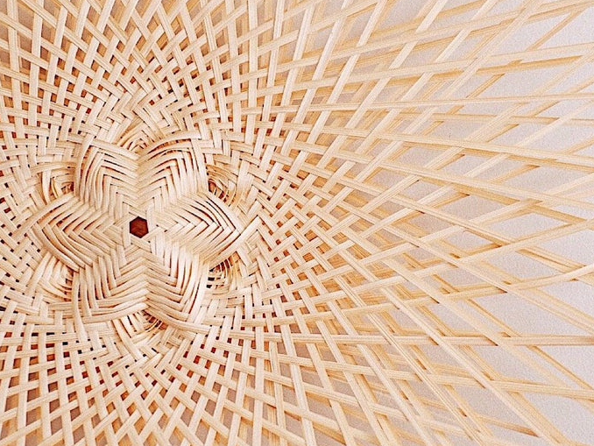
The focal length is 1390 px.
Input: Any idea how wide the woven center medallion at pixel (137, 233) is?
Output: About 10.5 centimeters.
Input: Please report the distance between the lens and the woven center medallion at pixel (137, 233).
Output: About 73.8 centimeters.
